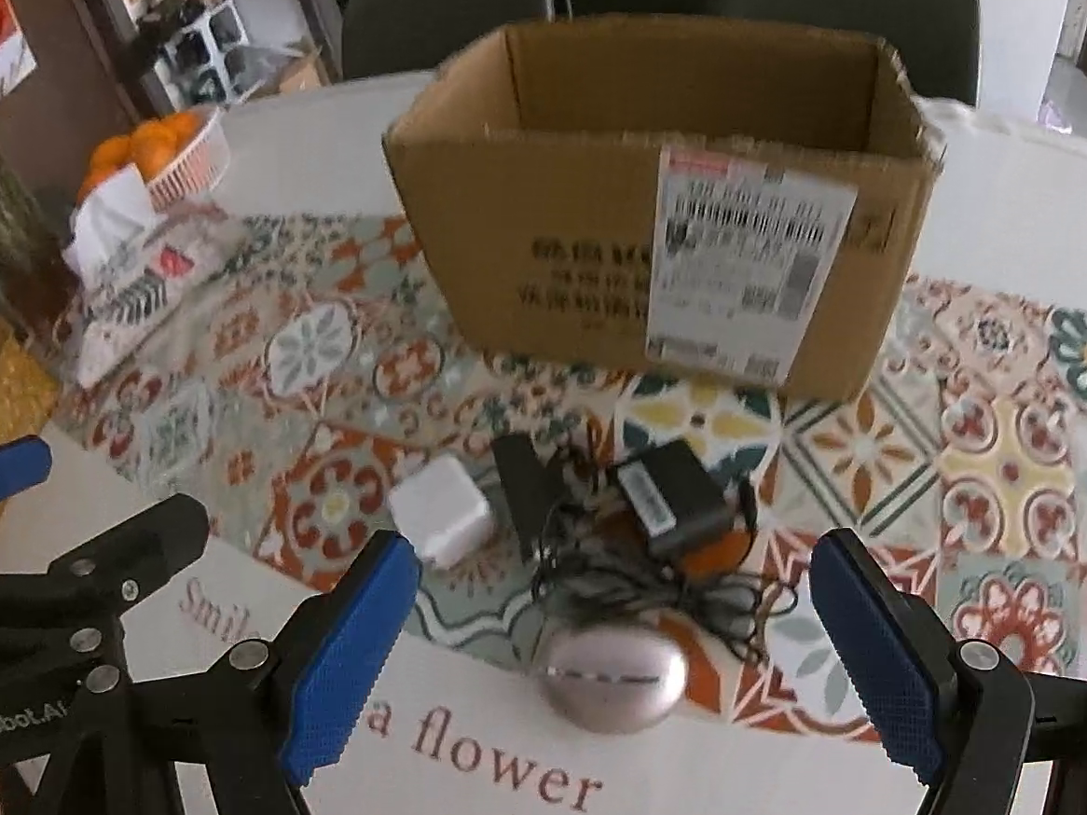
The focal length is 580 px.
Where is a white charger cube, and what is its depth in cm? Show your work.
Position in the image: (441, 507)
Opposite edges: (413, 473), (469, 553)
Size in pixels = sqrt((469 - 413)**2 + (553 - 473)**2) = 98 px
True size ~ 4.8 cm
Distance = focal length * true size / size in pixels = 580 * 4.8 / 98 = 28.4 cm
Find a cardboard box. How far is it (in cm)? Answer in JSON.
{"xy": [534, 162], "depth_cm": 21.9}
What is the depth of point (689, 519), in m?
0.242
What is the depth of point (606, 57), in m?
0.310
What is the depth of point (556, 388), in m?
0.329
